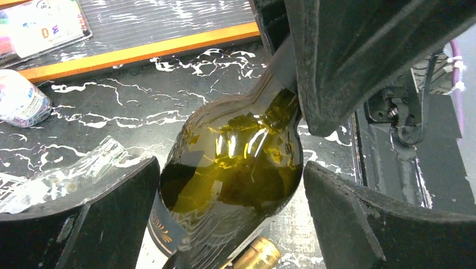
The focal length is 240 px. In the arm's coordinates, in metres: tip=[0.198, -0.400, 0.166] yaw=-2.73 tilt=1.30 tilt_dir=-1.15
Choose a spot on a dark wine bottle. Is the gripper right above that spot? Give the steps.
Dark wine bottle: pixel (230, 177)
Where the gripper would land: (229, 165)
Gap right in the picture ≈ 0.001 m
Gap up in the picture ≈ -0.017 m
Picture right, in the arm's axes = (cos(yaw), sin(yaw)) = (cos(-2.73), sin(-2.73)) = (-0.916, -0.400)
Picture up, in the arm's axes = (-sin(yaw), cos(yaw)) = (0.400, -0.916)
Move = gap right × picture right + gap up × picture up = 0.001 × (-0.916, -0.400) + (-0.017) × (0.400, -0.916) = (-0.008, 0.015) m
New position = tip + move = (0.198, -0.400) + (-0.008, 0.015) = (0.190, -0.385) m
Distance to move = √((-0.008)² + 0.015²) = 0.017 m
Lined up (within 0.02 m)? 0.017 < 0.02, so yes
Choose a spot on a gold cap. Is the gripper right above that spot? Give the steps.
Gold cap: pixel (261, 256)
Where the gripper would land: (229, 165)
Gap right in the picture ≈ 0.027 m
Gap up in the picture ≈ -0.055 m
Picture right, in the arm's axes = (cos(yaw), sin(yaw)) = (cos(-2.73), sin(-2.73)) = (-0.916, -0.400)
Picture up, in the arm's axes = (-sin(yaw), cos(yaw)) = (0.400, -0.916)
Move = gap right × picture right + gap up × picture up = 0.027 × (-0.916, -0.400) + (-0.055) × (0.400, -0.916) = (-0.047, 0.040) m
New position = tip + move = (0.198, -0.400) + (-0.047, 0.040) = (0.151, -0.360) m
Distance to move = √((-0.047)² + 0.040²) = 0.062 m
Lined up (within 0.02 m)? 0.062 ≥ 0.02, so no
